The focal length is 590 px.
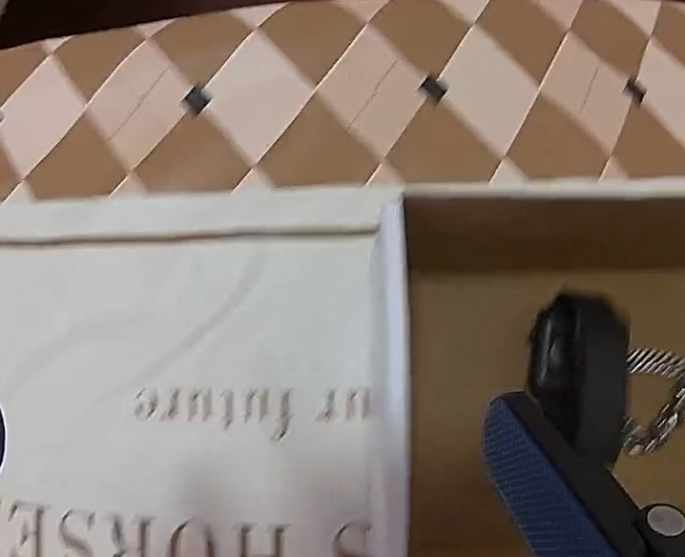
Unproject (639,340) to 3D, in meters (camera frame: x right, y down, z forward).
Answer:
(0.138, 0.031, 0.246)

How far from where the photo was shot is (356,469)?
0.229 meters

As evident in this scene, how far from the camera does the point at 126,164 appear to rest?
0.268m

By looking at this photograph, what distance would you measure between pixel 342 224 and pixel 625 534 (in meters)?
0.203

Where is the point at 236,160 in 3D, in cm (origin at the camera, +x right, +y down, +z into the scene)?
(-5.0, -5.6, 27.0)

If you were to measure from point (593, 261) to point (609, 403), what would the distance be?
0.265ft

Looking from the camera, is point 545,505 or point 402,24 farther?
point 402,24

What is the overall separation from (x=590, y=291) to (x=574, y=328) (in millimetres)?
55

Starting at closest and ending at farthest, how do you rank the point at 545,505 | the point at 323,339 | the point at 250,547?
the point at 545,505 < the point at 250,547 < the point at 323,339

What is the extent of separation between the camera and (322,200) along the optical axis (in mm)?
264

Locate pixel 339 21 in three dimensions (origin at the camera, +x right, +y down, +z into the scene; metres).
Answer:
(0.002, -0.138, 0.297)

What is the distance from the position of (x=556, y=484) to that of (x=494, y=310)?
0.540 feet

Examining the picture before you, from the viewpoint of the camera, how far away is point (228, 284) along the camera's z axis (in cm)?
25.1

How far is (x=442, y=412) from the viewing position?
0.235m

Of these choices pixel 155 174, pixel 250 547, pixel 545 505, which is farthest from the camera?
pixel 155 174

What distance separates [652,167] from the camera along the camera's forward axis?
27.6cm

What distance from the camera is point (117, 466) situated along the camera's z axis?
22.4cm

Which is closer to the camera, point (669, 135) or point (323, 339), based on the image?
point (323, 339)

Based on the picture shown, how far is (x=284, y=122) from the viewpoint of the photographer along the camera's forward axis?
27.7cm

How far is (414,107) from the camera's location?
0.281m

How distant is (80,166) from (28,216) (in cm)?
3.7

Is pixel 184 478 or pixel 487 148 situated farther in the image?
pixel 487 148

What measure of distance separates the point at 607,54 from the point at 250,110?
8.15 inches
